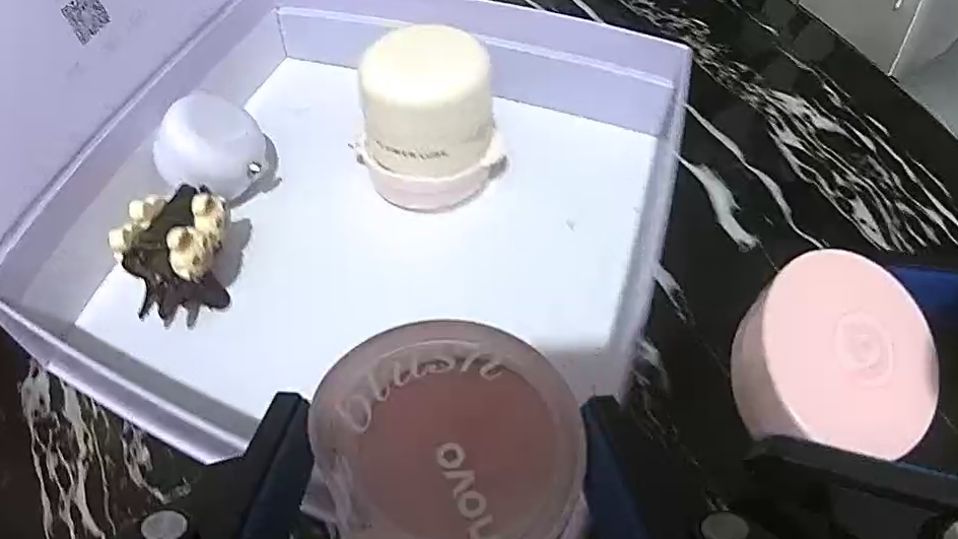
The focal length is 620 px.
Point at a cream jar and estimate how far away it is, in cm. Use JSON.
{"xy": [428, 118], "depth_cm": 22.9}
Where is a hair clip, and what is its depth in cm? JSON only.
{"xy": [178, 250], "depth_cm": 20.9}
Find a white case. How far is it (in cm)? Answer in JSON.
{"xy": [210, 145], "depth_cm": 24.8}
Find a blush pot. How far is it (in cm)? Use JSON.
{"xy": [449, 453], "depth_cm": 11.2}
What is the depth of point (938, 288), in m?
0.112
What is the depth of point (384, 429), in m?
0.114
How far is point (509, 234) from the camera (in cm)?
26.4
